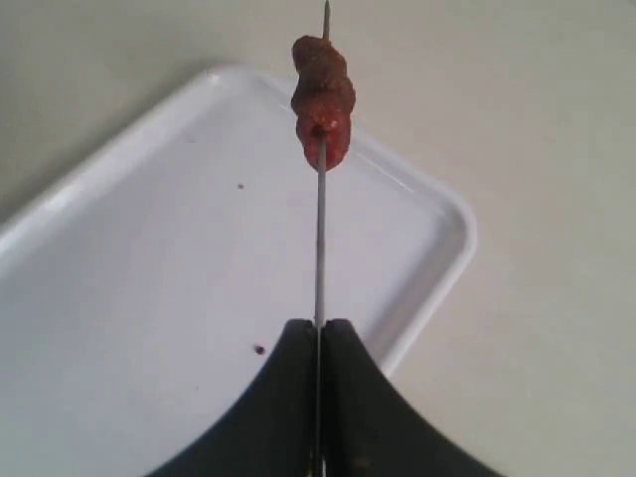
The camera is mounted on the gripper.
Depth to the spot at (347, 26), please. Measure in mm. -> 331 mm
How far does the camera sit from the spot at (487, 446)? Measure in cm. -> 21.9 cm
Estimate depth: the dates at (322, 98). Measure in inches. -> 5.4 in
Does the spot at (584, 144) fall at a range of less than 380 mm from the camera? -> Yes
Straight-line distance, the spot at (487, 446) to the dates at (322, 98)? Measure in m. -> 0.174 m
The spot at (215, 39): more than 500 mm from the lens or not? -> No
